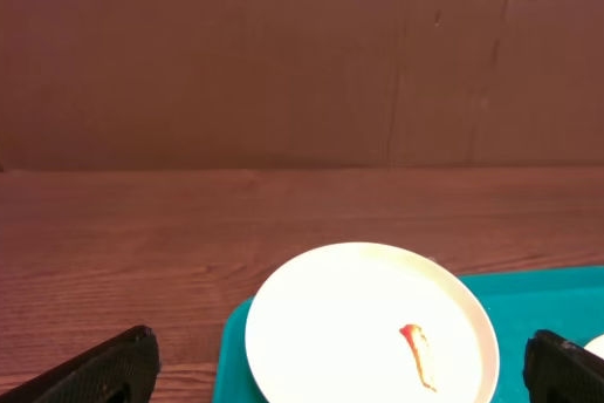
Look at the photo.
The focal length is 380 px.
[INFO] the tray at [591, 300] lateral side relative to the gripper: Right
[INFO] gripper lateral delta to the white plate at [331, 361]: 0.3 in to the left
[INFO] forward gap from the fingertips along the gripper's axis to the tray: 8.6 in
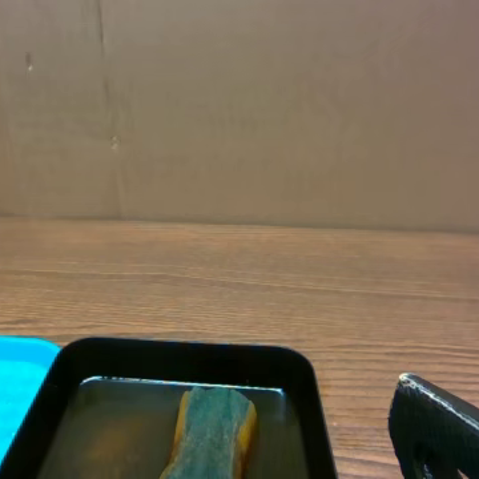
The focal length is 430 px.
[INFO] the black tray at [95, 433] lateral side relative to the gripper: Left
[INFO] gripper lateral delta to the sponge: 0.8 in to the right
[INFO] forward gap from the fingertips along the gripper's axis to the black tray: 5.7 in
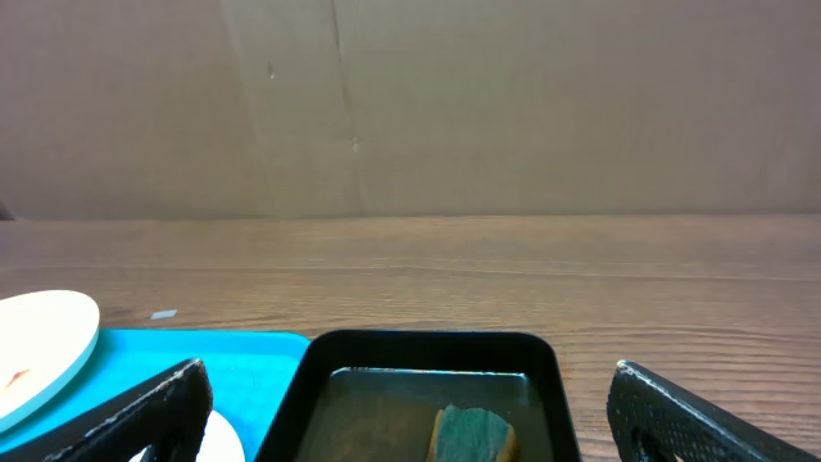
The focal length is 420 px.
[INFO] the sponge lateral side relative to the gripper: Right
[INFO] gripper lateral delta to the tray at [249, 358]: 5.6 in to the left
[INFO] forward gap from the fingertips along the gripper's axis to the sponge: 4.2 in
